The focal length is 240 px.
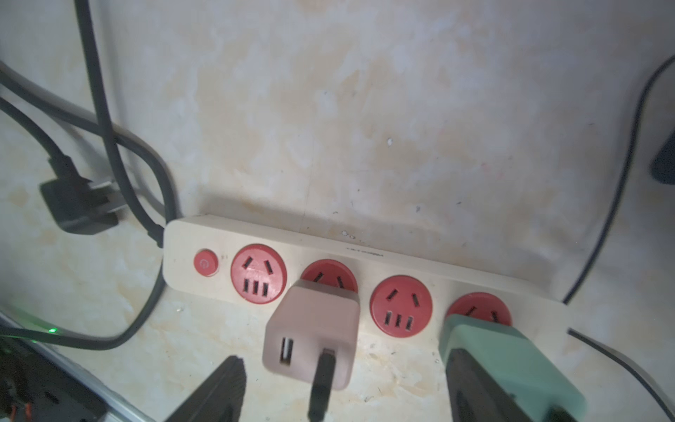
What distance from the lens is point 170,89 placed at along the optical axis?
0.16m

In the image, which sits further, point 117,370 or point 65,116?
point 117,370

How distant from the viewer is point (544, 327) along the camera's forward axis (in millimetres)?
134

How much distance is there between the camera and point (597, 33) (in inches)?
5.14

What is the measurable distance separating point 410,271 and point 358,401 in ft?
0.40

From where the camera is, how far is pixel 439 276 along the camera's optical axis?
135 millimetres

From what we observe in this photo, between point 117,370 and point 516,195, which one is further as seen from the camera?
point 117,370

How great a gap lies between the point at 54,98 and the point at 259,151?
157 millimetres

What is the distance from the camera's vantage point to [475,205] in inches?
6.01

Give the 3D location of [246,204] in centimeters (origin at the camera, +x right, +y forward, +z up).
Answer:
(-6.3, 17.0, 1.3)

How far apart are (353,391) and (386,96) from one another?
202 millimetres

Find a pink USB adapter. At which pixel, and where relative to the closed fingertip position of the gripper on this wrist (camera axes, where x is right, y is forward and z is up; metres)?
(312, 328), offset (-0.010, 0.010, 0.007)

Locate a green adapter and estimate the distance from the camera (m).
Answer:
(507, 351), 0.112 m

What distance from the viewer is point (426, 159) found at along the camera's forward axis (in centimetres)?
15.1

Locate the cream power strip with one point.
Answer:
[365,251]

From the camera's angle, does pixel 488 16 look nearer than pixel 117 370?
Yes

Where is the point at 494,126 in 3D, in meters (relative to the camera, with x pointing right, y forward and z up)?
(0.098, 0.144, 0.056)

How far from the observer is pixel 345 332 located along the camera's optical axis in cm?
10.6

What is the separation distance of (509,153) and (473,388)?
0.13 m

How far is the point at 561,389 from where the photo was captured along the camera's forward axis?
0.314 feet
